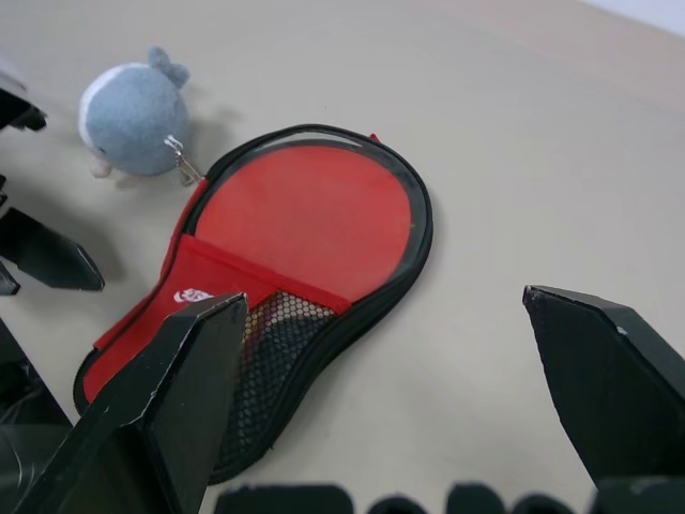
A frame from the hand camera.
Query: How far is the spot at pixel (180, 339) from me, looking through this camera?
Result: 0.071 m
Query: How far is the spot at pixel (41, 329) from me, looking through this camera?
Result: 0.257 m
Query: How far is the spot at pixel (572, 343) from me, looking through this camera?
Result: 0.083 m
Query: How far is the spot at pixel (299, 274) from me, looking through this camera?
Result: 0.270 m
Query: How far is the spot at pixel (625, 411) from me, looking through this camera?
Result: 0.068 m
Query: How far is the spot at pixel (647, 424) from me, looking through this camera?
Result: 0.063 m
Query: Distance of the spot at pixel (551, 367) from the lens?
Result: 0.090 m
